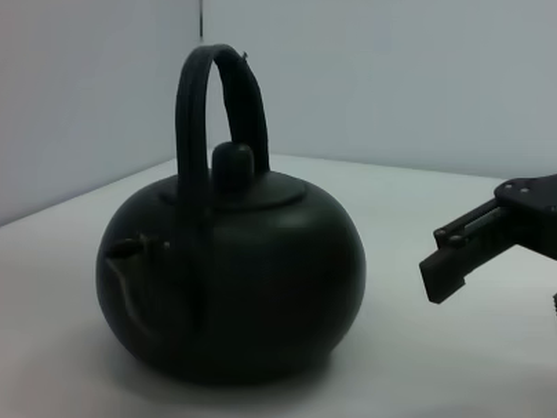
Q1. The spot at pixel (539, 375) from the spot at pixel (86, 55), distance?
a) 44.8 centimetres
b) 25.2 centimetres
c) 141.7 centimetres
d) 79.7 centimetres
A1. a) 44.8 centimetres

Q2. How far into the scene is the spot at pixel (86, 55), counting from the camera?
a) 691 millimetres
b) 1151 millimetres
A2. a) 691 millimetres

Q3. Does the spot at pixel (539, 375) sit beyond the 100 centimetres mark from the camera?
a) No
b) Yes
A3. a) No

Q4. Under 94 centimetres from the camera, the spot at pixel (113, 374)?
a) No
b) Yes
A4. b) Yes

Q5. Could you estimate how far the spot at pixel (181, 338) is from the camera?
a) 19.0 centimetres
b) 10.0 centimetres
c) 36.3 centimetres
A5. c) 36.3 centimetres

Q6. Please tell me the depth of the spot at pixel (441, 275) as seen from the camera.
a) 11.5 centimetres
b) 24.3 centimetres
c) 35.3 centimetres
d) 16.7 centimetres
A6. c) 35.3 centimetres

